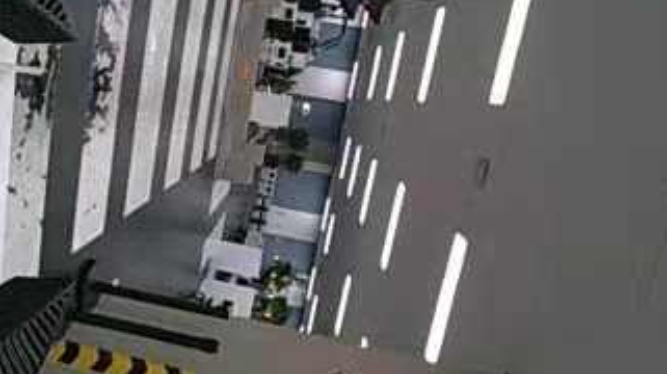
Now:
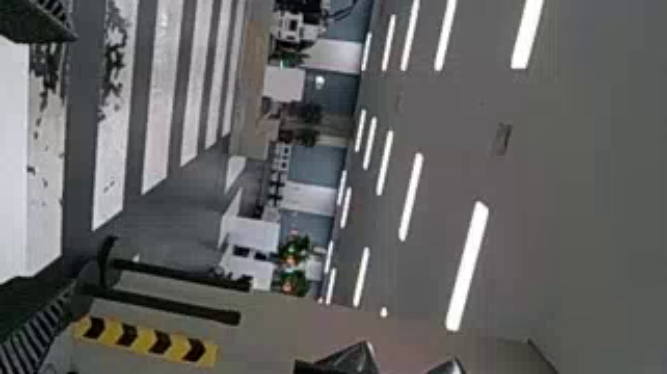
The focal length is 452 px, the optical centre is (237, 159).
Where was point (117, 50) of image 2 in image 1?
[105, 74]
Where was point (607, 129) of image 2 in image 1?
[579, 167]
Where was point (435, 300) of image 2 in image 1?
[414, 332]
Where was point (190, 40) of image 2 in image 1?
[178, 65]
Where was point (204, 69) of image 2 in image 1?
[192, 93]
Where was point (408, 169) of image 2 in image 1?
[390, 198]
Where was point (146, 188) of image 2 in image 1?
[128, 210]
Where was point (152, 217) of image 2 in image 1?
[133, 240]
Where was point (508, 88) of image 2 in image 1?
[488, 123]
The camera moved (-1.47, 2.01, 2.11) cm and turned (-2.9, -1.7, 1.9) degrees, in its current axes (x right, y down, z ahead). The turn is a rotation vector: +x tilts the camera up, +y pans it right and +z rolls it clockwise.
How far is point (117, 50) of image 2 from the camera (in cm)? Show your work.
Same point in image 1: (105, 74)
Lens distortion: small
Without the rotation = (105, 74) rotated by (2.9, 1.7, -1.9) degrees = (115, 55)
Disparity in y = 55 − 50 = 5 px, too small to triangulate
Depth ≈ 245.9 cm
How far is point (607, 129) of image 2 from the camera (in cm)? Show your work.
Same point in image 1: (579, 167)
Lens distortion: small
Without the rotation = (579, 167) rotated by (2.9, 1.7, -1.9) degrees = (601, 132)
Disparity in x = 601 − 607 = -6 px, too small to triangulate
Depth ≈ 245.1 cm
